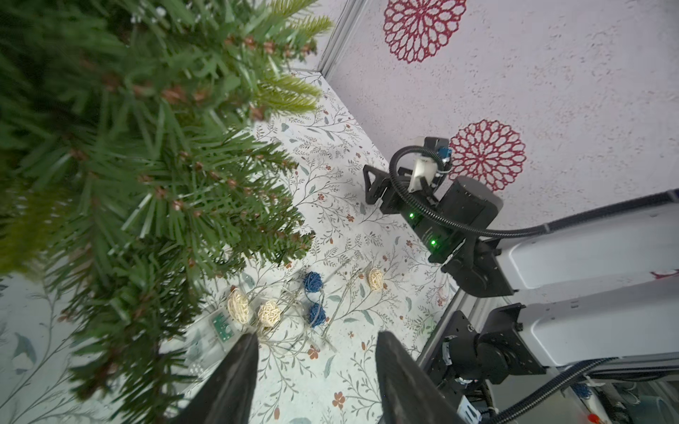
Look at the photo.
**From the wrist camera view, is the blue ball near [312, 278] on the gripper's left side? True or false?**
True.

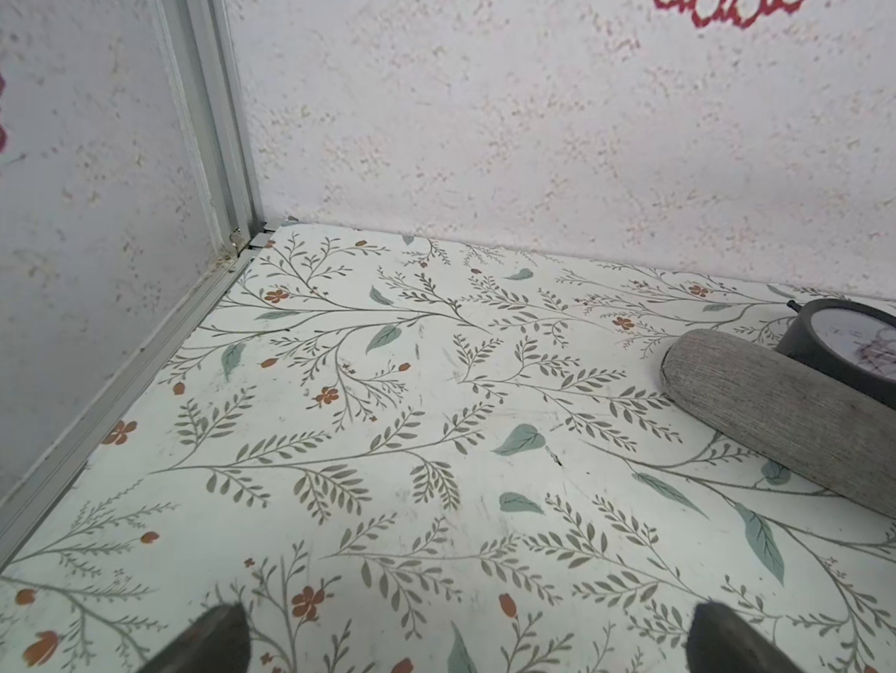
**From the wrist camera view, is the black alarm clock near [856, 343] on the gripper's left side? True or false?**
False.

